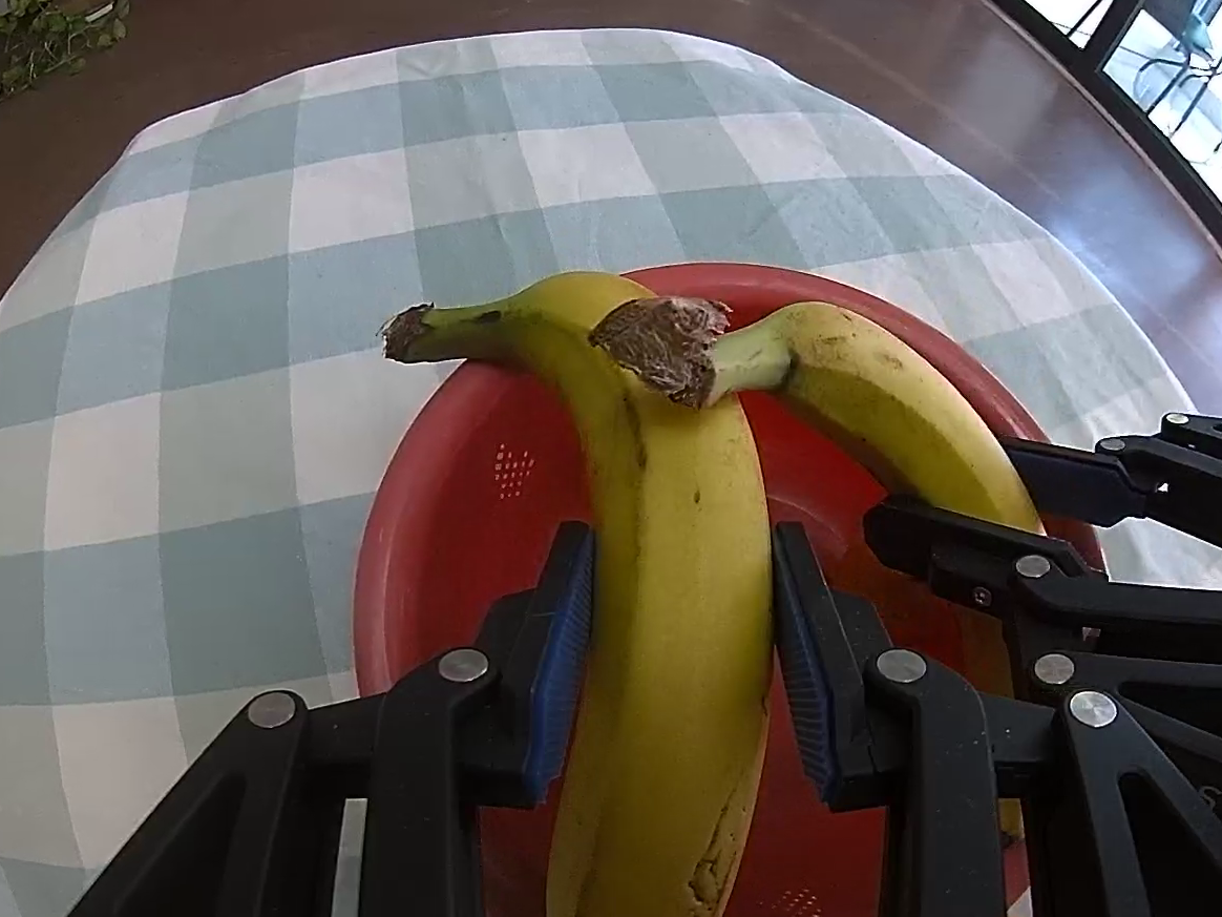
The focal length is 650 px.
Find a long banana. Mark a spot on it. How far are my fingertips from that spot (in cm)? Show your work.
Where the fingertips would meet: at (680, 546), depth ≈ 13.1 cm
Long banana: at (837, 370), depth ≈ 13.5 cm
Forward = object depth − fingertip depth = 13.5 − 13.1 = 0.4 cm
Right of the fingertips ≈ 3.3 cm
Down from the fingertips ≈ -3.6 cm
Straight-line distance = √(forward² + right² + down²) = √(0.4² + 3.3² + (-3.6)²) = 4.9 cm
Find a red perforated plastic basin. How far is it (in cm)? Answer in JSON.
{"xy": [487, 469], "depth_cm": 15.4}
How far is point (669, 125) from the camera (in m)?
0.312
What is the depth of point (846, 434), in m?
0.141
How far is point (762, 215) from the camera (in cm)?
29.0
